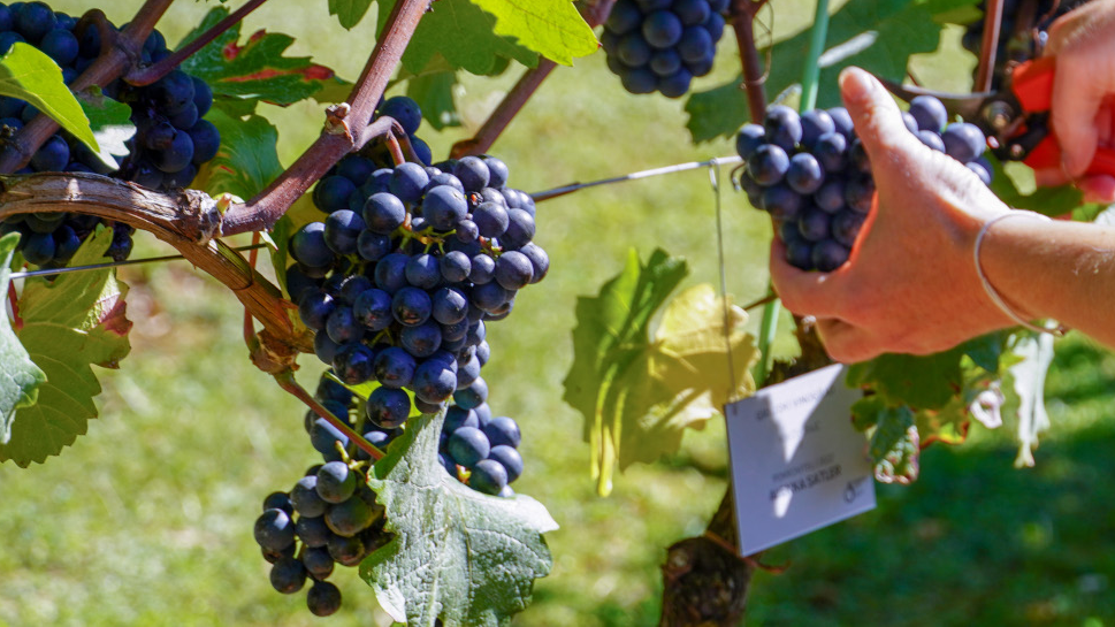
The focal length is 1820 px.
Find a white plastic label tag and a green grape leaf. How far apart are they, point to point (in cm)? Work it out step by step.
White plastic label tag: pixel (796, 460), depth ≈ 89.1 cm
Green grape leaf: pixel (864, 31), depth ≈ 98.7 cm
Difference in the image plane ≈ 22.0 cm
Depth difference = 98.7 - 89.1 = 9.6 cm
Total distance = √(difference in the image plane² + depth difference²) = √(22.0² + 9.6²) = 24.0 cm
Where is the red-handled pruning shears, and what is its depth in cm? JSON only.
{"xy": [1044, 151], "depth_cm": 93.6}
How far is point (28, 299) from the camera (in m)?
0.71
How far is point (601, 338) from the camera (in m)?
0.91
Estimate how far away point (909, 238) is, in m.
0.81
